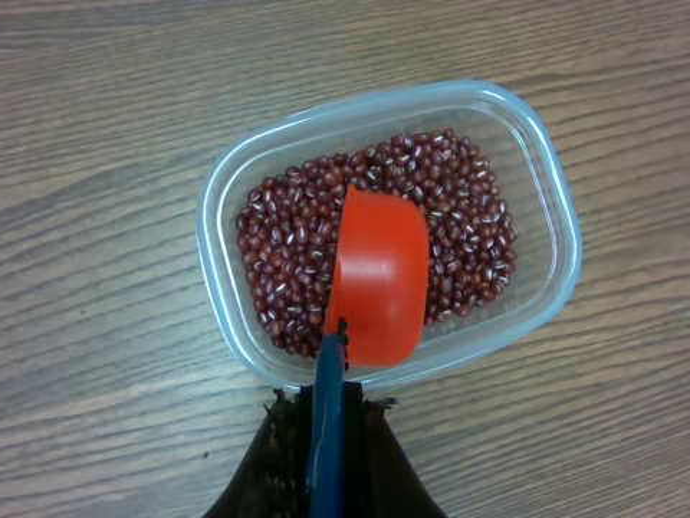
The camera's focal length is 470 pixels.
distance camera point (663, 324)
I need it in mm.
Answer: 282 mm
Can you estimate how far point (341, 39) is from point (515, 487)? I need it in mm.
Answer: 280 mm
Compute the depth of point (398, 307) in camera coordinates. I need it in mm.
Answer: 151 mm
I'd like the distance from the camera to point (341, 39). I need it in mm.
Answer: 281 mm
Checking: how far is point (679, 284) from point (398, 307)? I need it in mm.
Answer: 230 mm
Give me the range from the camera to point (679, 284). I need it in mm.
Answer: 285 mm
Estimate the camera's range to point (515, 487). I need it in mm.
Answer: 264 mm
